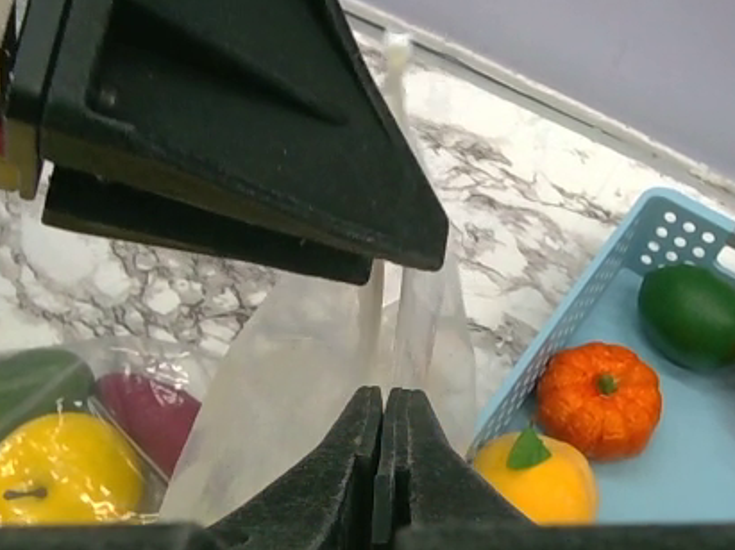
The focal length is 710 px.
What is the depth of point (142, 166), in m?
0.11
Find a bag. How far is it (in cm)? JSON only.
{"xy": [49, 434], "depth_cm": 37.6}
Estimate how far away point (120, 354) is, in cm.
47.6
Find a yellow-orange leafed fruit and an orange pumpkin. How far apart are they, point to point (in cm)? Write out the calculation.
Yellow-orange leafed fruit: at (546, 479), depth: about 36.9 cm
Orange pumpkin: at (598, 395), depth: about 43.6 cm
Gap in the image plane: about 5.7 cm
Depth gap = 43.6 - 36.9 = 6.7 cm
Straight-line distance = sqrt(gap in the image plane^2 + depth gap^2) = sqrt(5.7^2 + 6.7^2) = 8.8 cm
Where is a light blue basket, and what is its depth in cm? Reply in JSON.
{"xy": [709, 470], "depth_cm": 46.8}
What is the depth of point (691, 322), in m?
0.47
